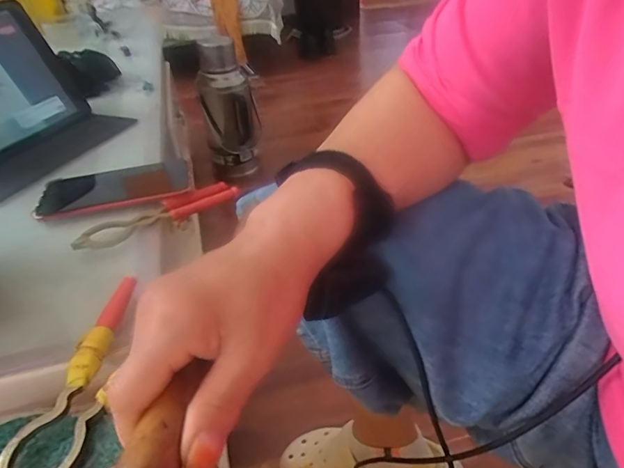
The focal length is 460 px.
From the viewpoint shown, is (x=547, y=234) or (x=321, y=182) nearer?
(x=321, y=182)

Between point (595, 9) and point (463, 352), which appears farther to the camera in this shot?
point (463, 352)

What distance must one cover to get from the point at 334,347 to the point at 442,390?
9.2 centimetres

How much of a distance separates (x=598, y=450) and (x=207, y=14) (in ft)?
8.62

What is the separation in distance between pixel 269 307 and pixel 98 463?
153mm

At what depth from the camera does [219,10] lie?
6.944 feet

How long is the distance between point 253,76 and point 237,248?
2.23 metres

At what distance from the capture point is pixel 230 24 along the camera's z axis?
2223mm

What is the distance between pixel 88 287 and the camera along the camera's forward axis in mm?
399

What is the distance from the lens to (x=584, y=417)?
0.34 metres

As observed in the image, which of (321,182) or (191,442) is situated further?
(321,182)

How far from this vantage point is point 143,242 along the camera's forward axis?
1.426 feet

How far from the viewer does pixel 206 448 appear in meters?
0.19

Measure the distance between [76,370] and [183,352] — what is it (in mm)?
140

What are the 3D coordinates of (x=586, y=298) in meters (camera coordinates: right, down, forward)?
(0.204, 0.048, 0.340)

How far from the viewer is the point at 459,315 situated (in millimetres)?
351

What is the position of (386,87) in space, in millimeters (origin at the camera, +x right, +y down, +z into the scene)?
(58, -114, 354)

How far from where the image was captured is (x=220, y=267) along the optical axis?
0.748 ft

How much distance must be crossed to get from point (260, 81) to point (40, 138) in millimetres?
1829

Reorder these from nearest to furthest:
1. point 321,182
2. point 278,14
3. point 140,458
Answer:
1. point 140,458
2. point 321,182
3. point 278,14

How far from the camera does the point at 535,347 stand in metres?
0.34

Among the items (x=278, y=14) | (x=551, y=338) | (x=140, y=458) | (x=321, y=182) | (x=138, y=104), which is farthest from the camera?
(x=278, y=14)

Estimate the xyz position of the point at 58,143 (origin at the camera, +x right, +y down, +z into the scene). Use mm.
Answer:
(-374, -133, 674)
